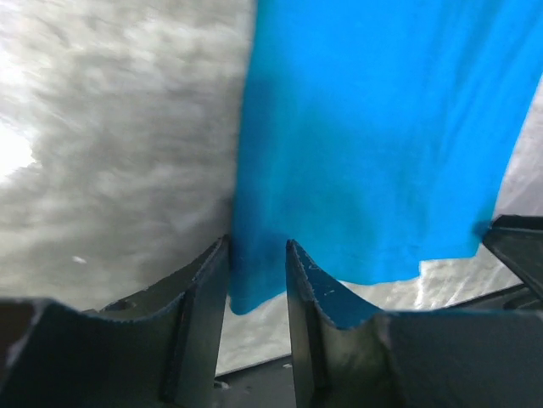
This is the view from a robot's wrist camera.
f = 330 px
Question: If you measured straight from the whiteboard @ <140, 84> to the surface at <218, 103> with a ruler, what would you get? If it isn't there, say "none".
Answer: none

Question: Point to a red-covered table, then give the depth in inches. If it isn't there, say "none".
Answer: none

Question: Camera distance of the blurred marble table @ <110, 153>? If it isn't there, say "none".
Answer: 4.6 inches

